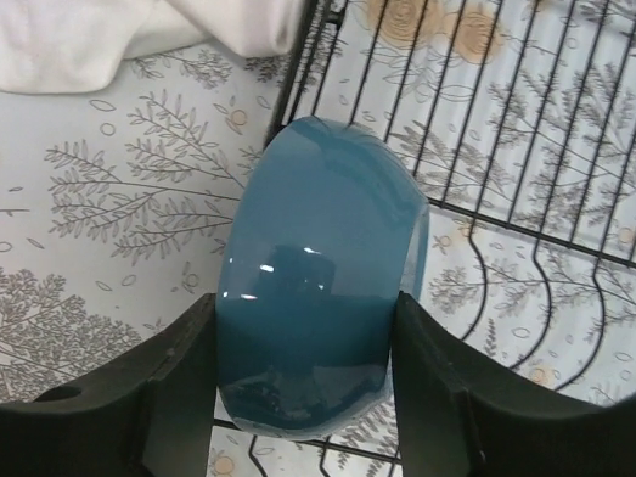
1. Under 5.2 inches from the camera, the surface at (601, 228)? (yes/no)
no
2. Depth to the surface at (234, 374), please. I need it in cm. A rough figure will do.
11 centimeters
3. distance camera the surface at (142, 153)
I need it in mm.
227 millimeters
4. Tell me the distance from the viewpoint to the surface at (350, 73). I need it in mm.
240 millimeters
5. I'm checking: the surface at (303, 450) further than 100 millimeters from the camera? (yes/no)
yes
